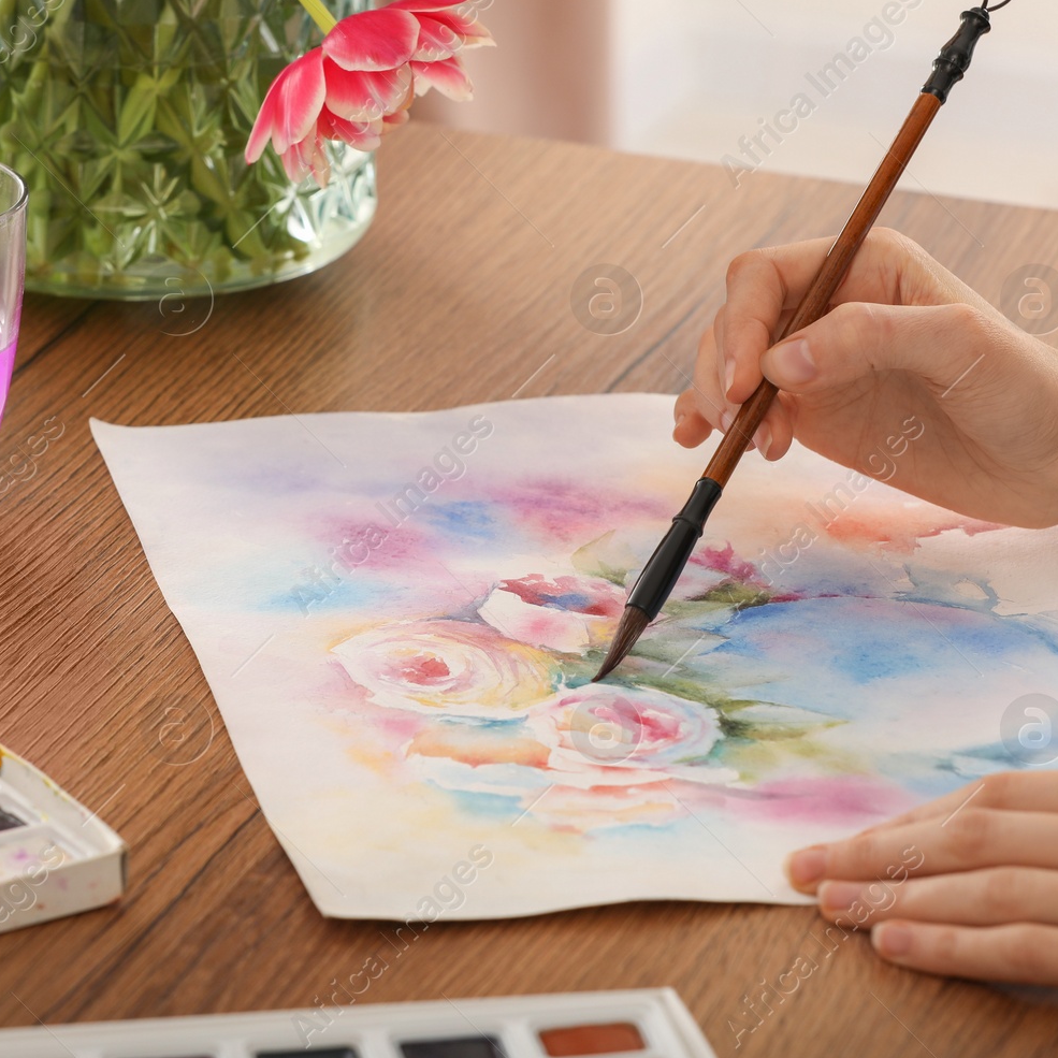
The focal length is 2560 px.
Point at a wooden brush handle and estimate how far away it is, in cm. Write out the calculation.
Location: (827, 279)
Edge pixels: (714, 478), (930, 93)
Apparent size = √((930 - 714)² + (478 - 93)²) = 441 px
Actual size ≈ 11.9 cm
Distance from the camera = focal length · actual size / apparent size = 2560 · 11.9 / 441 = 69.1 cm
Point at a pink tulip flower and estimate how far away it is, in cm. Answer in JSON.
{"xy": [366, 80], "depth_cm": 66.3}
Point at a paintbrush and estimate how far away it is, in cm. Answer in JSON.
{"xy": [805, 315], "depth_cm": 70.0}
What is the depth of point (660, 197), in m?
0.90
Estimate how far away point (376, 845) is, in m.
0.58
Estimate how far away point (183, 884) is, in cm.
57.1
